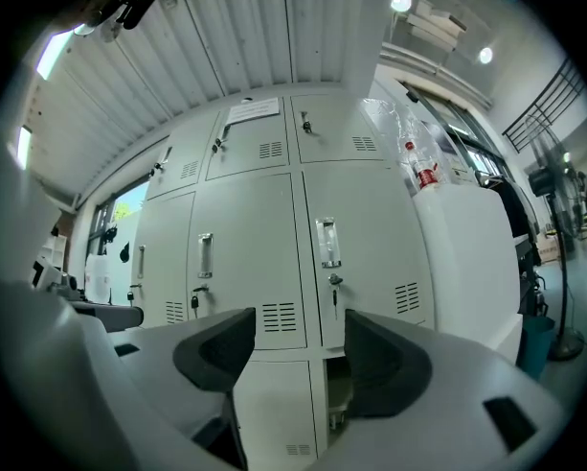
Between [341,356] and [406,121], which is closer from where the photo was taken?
[341,356]

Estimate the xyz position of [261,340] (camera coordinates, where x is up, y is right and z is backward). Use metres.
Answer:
(-0.230, -0.071, -0.275)

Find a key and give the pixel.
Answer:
[334, 294]

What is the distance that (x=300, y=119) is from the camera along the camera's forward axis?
1.437 feet

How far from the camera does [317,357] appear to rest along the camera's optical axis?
256mm

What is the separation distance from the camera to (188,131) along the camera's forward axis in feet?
1.619

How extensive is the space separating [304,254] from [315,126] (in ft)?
1.413

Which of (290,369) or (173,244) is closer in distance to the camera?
(290,369)

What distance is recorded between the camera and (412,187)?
38.4cm

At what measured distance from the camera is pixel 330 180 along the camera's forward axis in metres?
0.359

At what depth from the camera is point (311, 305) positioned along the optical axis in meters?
0.286

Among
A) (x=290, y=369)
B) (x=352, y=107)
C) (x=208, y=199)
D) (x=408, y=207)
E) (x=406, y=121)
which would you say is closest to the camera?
(x=290, y=369)

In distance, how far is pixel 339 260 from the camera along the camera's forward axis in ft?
0.998

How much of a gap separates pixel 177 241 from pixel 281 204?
0.316m

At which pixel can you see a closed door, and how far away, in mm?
[360,258], 302 mm

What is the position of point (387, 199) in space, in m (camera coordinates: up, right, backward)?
(0.097, 0.246, -0.335)

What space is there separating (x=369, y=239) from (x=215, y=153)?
537 millimetres

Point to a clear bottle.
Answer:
(424, 166)

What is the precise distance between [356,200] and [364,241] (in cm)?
10.6

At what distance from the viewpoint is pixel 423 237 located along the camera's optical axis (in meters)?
0.313

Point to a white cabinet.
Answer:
(470, 248)
